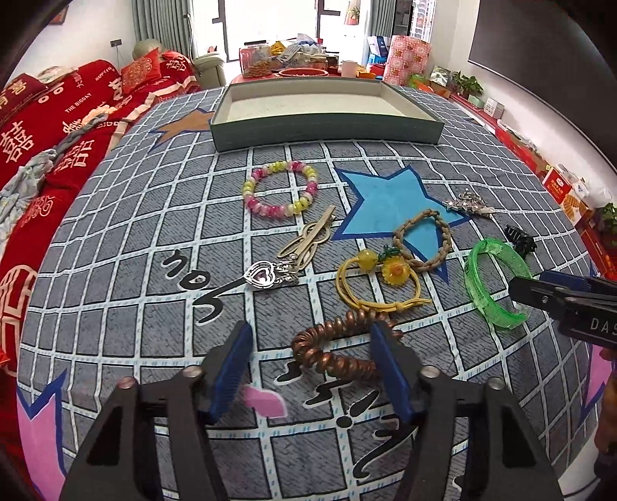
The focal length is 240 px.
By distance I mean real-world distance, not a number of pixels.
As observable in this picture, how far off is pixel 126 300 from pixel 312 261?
13.8cm

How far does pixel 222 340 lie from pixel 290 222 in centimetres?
9.5

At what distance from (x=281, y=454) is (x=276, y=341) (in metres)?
0.063

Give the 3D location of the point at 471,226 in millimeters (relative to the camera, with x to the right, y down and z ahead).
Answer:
(146, -35, 180)

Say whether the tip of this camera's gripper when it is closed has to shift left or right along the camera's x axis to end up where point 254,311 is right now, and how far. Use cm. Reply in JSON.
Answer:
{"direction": "left", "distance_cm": 3.2}

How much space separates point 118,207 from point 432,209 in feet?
1.006

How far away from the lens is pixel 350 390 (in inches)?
4.29

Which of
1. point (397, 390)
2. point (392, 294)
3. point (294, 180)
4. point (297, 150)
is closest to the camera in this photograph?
point (397, 390)

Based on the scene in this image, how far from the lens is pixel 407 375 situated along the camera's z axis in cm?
7.4

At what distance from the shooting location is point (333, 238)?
0.165 m

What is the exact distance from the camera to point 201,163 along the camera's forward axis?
217 millimetres

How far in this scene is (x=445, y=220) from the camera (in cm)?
18.1

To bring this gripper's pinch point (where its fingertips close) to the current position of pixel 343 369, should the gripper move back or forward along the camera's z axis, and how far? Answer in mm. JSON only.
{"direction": "back", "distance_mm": 27}

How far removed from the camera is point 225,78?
1.803 meters

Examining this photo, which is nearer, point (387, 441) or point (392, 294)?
point (387, 441)

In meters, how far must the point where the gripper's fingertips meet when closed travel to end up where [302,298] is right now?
0.018

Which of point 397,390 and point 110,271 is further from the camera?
point 110,271

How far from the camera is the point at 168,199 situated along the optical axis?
18.7 cm

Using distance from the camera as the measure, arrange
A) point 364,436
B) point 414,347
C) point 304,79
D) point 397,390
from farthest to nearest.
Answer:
point 304,79 > point 414,347 > point 364,436 > point 397,390

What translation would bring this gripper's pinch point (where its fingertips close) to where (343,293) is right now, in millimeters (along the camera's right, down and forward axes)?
(19, -17, 9)

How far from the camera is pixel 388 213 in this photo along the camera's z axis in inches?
7.14

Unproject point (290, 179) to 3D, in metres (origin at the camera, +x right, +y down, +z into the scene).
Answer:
(-0.018, -0.075, 0.201)

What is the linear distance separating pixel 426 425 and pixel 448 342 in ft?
0.289

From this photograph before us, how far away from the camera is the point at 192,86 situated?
1.509 m

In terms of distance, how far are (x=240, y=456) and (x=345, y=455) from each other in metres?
0.053

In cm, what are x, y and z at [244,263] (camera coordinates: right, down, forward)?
(-4.4, 0.0, 15.1)

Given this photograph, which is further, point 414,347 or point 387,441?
point 414,347
